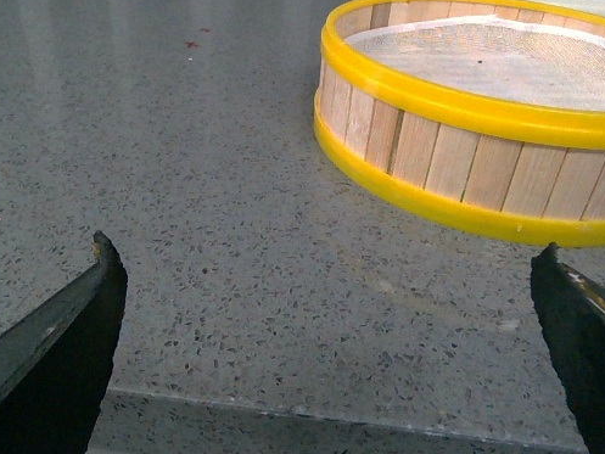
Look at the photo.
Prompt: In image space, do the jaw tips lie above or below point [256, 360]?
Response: Above.

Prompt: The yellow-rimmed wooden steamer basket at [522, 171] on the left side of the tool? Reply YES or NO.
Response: NO.

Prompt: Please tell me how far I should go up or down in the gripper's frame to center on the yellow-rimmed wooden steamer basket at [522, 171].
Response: Down: 36 millimetres.

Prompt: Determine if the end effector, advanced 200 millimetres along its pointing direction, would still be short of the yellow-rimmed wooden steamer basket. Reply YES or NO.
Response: NO.

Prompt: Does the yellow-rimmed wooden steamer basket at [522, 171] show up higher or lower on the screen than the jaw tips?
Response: Higher.

